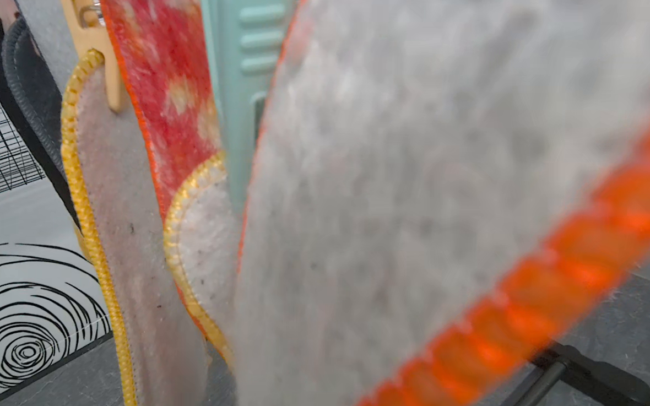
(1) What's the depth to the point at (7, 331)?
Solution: 45.8 cm
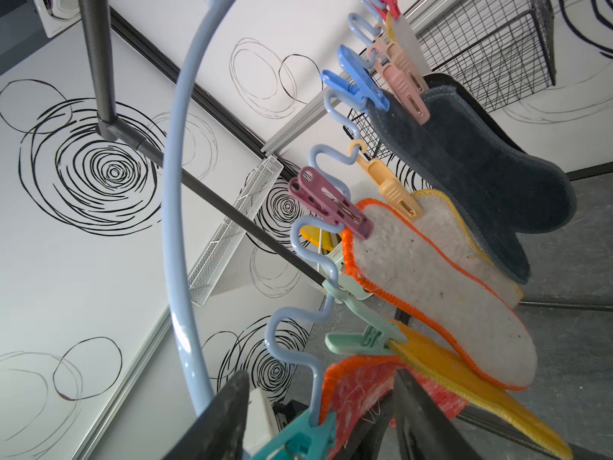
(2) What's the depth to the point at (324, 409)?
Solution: 10.2 cm
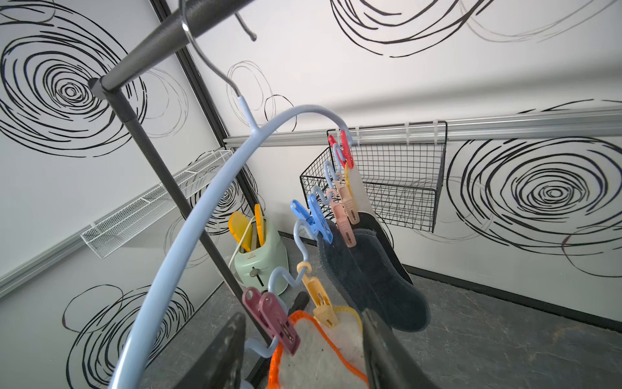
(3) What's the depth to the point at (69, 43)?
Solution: 52.1 cm
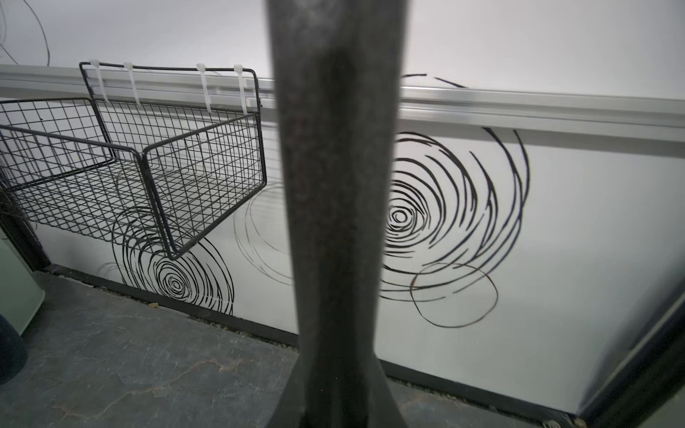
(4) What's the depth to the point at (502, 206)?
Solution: 29.4 cm
